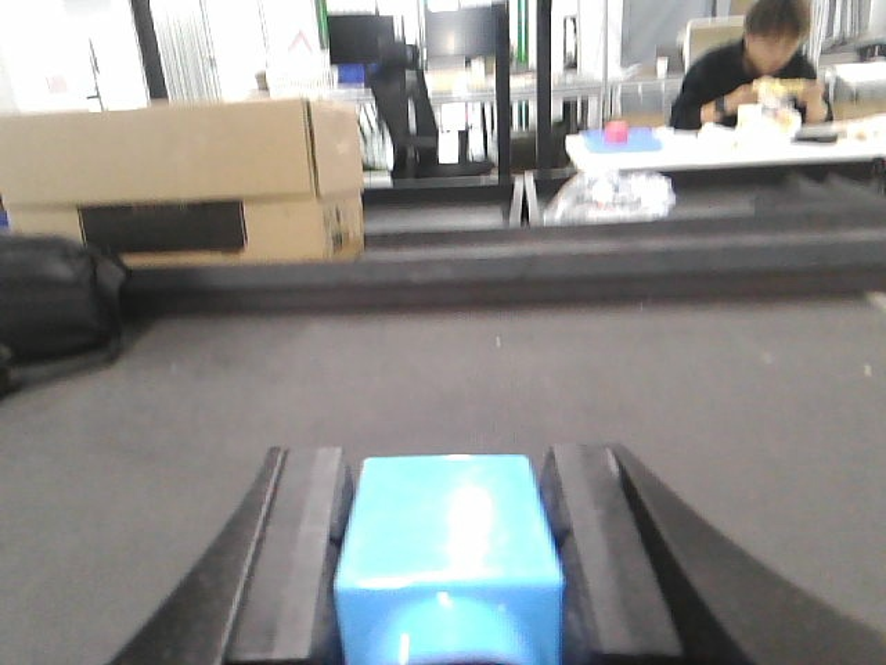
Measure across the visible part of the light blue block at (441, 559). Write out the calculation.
Actual size: about 2.7 cm
Opposite edges: (338, 559), (559, 559)
Apparent size = 559 - 338 = 221 px
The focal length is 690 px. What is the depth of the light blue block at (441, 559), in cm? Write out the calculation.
Depth = focal length * actual size / apparent size = 690 * 2.7 / 221 = 8.4 cm
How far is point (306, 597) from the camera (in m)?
0.08
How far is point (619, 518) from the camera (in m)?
0.09
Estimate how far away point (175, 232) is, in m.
0.95
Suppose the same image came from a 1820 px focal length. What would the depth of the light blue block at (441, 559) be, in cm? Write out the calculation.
Depth = focal length * actual size / apparent size = 1820 * 2.7 / 221 = 22.2 cm
